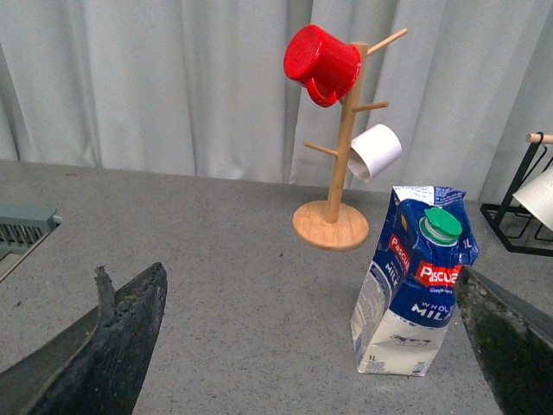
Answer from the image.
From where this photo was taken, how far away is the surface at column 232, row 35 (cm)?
57.7 centimeters.
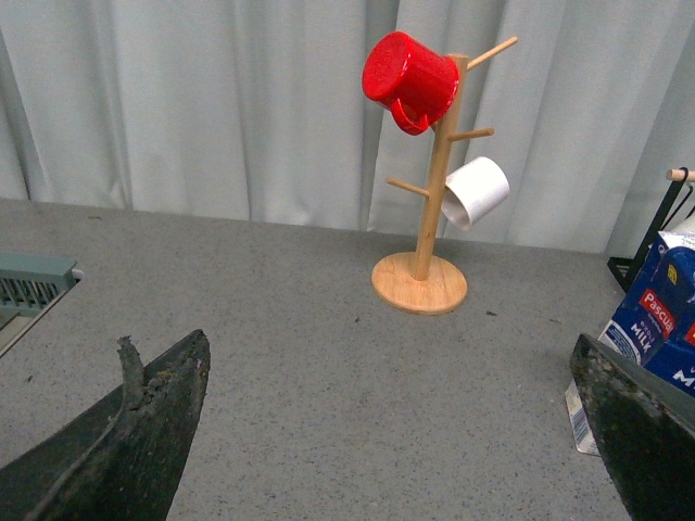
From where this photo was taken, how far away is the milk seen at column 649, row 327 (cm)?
34.2 centimeters.
